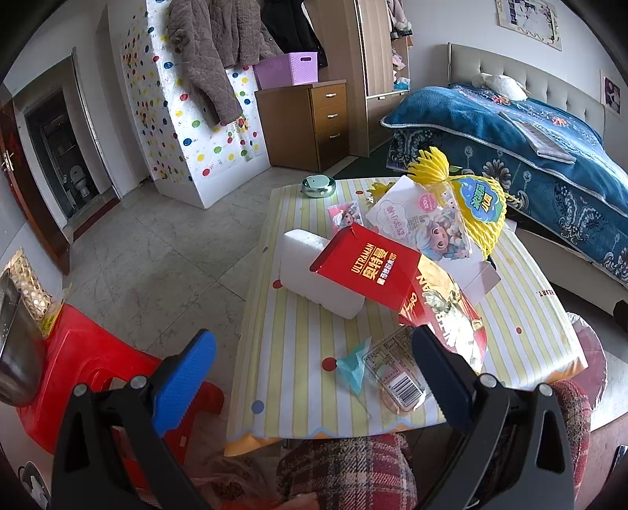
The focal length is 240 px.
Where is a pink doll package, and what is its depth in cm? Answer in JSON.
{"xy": [416, 220], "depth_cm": 23.7}
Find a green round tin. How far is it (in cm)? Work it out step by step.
Location: (318, 184)
Edges: (301, 186), (335, 186)
Size in the image = 335 - 301 = 34 px
Real size ≈ 6.6 cm
Depth = focal length * real size / size in the image = 240 * 6.6 / 34 = 46.6 cm
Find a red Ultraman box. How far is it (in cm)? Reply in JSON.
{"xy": [377, 271], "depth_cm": 21.6}
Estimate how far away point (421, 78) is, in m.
1.739
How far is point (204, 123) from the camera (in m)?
1.103
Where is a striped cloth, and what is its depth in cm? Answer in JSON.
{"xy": [298, 337], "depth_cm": 25.4}
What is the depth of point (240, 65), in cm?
105.5
